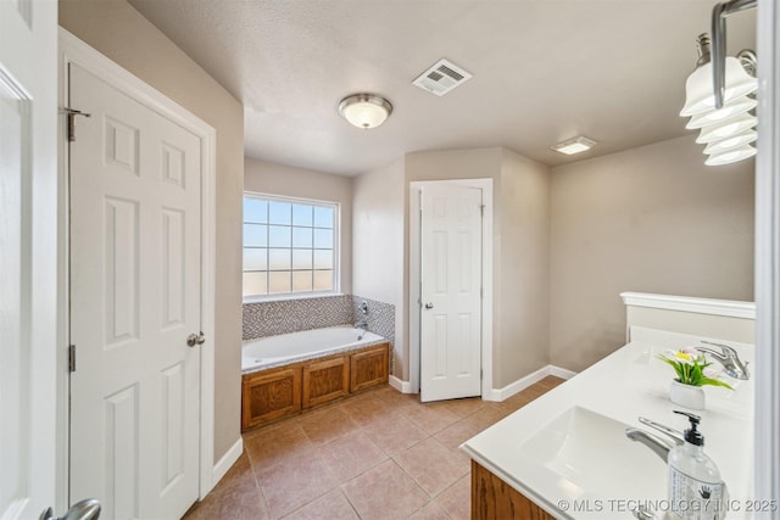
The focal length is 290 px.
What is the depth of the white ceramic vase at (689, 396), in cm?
108.9
